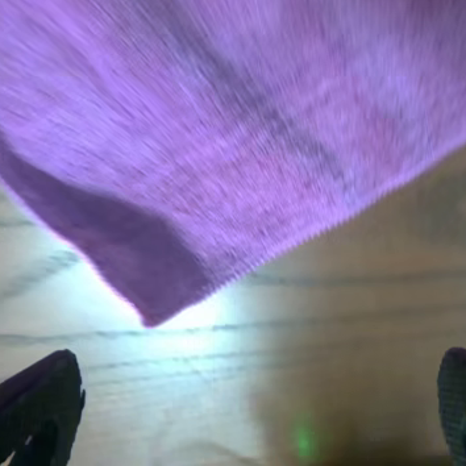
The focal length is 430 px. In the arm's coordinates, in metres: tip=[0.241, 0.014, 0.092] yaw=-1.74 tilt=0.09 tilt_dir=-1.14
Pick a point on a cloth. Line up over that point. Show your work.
Cloth: pixel (196, 123)
Spot straight below the gripper: (237, 216)
Gap right in the picture ≈ -0.016 m
Gap up in the picture ≈ 0.042 m
Picture right, in the arm's axes = (cos(yaw), sin(yaw)) = (cos(-1.74), sin(-1.74)) = (-0.168, -0.986)
Picture up, in the arm's axes = (-sin(yaw), cos(yaw)) = (0.986, -0.168)
Move = gap right · picture right + gap up · picture up = -0.016 · (-0.168, -0.986) + 0.042 · (0.986, -0.168) = (0.044, 0.009) m
Goal = tip + move = (0.241, 0.014) + (0.044, 0.009) = (0.285, 0.023) m
Length of the move = √(0.044² + 0.009²) = 0.045 m
Lined up before the move (within 0.02 m)? 0.045 ≥ 0.02, so no
